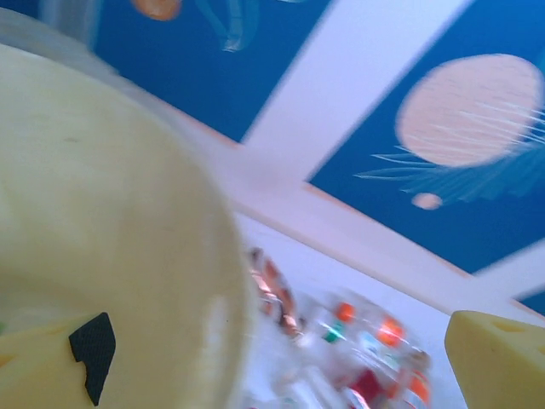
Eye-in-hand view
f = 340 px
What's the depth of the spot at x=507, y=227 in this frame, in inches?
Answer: It's about 22.8 inches away.
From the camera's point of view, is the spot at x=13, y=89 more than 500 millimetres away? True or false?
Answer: False.
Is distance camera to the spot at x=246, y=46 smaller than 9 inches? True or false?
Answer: False.
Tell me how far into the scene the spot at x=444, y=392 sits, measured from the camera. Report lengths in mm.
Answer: 622 millimetres, roughly.
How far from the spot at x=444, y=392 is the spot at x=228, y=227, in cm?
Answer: It comes to 64.3 centimetres.
